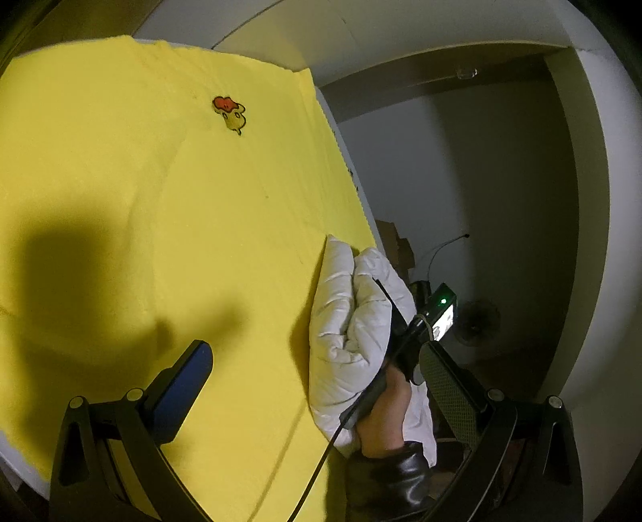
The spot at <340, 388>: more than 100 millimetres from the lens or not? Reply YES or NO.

YES

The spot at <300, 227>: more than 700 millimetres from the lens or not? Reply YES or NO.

NO

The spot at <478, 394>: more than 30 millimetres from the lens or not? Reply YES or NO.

YES

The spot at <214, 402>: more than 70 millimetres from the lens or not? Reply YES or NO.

YES

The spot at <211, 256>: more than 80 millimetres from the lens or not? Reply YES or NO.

YES

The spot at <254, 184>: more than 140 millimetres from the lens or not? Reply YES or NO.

YES

